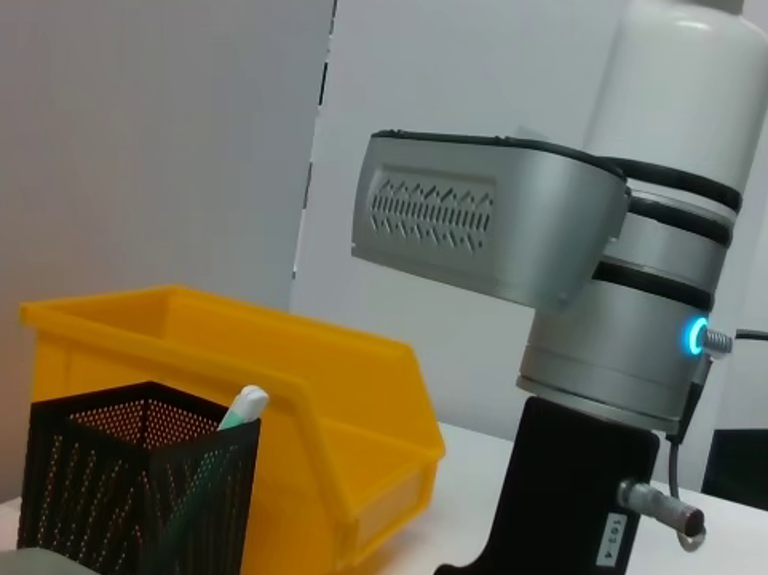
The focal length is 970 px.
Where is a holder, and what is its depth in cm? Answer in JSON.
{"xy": [138, 507], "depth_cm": 39.0}
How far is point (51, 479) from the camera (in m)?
0.412
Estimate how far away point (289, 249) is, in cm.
89.8
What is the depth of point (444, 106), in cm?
86.7
